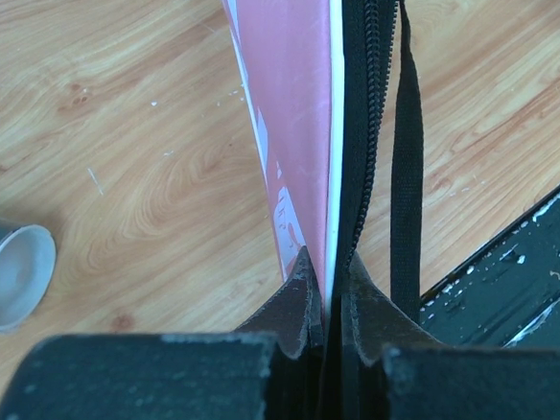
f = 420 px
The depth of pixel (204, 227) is 0.313 m.
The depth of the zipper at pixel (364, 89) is 0.095 m.
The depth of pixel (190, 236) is 0.313 m.
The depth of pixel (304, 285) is 0.105 m.
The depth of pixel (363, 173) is 0.097 m.
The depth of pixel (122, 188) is 0.319 m.
